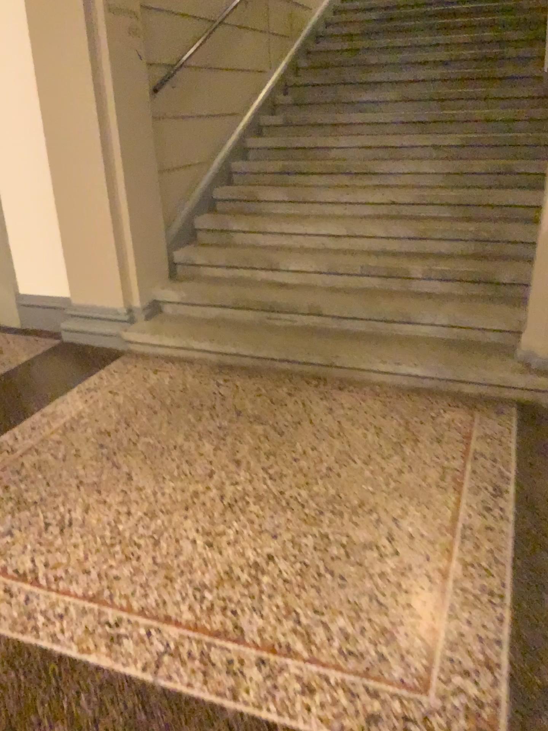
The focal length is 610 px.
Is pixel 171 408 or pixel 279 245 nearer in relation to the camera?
pixel 171 408

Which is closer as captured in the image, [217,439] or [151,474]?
[151,474]

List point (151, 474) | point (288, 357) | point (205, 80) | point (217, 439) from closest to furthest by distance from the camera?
point (151, 474) → point (217, 439) → point (288, 357) → point (205, 80)

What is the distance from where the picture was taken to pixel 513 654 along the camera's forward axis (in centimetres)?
160

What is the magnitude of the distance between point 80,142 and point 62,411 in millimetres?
1486

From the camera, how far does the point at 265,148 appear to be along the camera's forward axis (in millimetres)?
4844

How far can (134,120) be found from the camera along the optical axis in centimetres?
346

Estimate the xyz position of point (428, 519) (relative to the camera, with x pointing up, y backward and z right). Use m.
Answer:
(-0.57, -2.13, 0.54)

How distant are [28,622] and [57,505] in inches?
22.4

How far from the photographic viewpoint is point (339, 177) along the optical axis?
4.36 metres

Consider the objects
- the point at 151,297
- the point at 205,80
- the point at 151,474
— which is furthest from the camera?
the point at 205,80

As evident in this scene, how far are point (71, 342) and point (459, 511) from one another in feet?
8.59

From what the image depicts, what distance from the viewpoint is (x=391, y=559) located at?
76.8 inches

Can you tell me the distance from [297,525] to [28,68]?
293 cm

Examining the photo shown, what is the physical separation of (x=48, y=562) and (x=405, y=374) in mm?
1844

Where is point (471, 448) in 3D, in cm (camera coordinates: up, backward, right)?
(-38, -255, 83)

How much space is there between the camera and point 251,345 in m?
3.37

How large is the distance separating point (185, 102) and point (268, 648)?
11.2 ft

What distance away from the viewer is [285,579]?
189 centimetres

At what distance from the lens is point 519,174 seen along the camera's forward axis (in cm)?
410

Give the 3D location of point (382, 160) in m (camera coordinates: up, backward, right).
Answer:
(1.43, -4.41, 0.79)

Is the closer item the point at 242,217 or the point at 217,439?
the point at 217,439

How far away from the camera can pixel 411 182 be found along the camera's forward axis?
415cm
